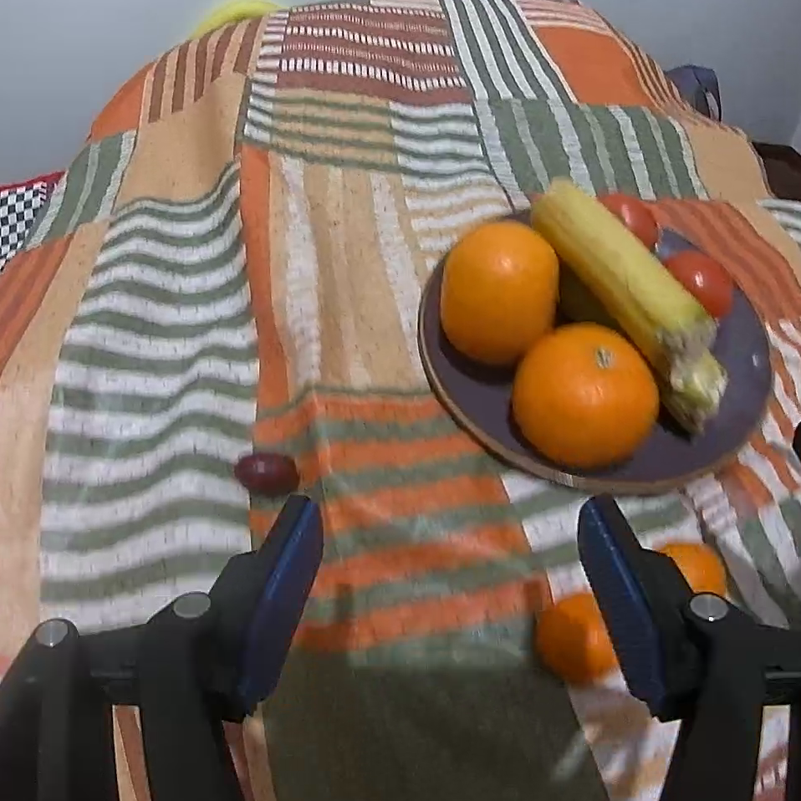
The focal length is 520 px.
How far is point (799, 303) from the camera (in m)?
0.299
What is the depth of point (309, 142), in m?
0.337
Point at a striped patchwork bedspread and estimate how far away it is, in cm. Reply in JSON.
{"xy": [68, 375], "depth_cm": 21.0}
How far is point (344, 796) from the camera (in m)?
0.117
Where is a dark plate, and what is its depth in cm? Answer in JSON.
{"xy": [477, 395], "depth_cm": 23.7}
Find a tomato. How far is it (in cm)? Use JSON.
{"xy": [695, 270], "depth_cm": 24.8}
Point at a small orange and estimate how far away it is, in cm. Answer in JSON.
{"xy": [500, 278], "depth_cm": 21.8}
